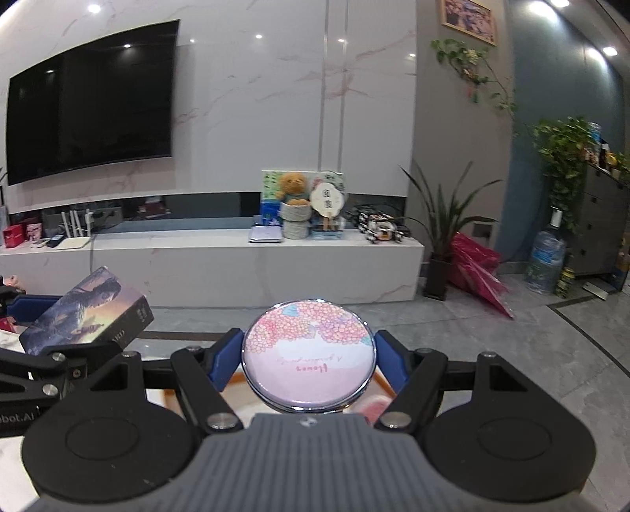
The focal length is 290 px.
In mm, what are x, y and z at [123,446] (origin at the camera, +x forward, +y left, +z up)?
(42, 36, -35)

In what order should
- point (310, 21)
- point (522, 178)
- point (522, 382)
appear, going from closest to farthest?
point (522, 382), point (310, 21), point (522, 178)

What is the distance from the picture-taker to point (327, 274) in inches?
53.11

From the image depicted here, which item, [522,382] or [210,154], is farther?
[210,154]

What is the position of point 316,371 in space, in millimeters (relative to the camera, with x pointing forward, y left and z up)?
(115, -3, -41)

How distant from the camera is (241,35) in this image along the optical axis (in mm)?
1059

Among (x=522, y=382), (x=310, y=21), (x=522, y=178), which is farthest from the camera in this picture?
(x=522, y=178)

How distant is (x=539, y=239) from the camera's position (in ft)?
5.086

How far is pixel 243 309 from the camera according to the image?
1.353 m

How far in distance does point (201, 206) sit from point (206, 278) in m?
0.401

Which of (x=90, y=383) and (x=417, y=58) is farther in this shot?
(x=417, y=58)

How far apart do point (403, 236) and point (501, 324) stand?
693mm

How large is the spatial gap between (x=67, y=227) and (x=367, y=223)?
1.646 m

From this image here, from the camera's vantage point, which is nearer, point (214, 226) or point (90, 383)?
point (90, 383)

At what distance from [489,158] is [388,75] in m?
0.794

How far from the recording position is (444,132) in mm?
1376

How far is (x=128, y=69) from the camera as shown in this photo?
37.99 inches

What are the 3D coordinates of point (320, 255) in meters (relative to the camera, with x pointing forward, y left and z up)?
(1.309, -0.052, 0.058)

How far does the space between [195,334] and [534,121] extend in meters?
2.353

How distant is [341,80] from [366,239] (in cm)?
79.8

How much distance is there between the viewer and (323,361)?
118mm

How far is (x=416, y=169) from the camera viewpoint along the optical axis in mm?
1443

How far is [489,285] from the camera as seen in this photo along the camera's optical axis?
1.360 meters
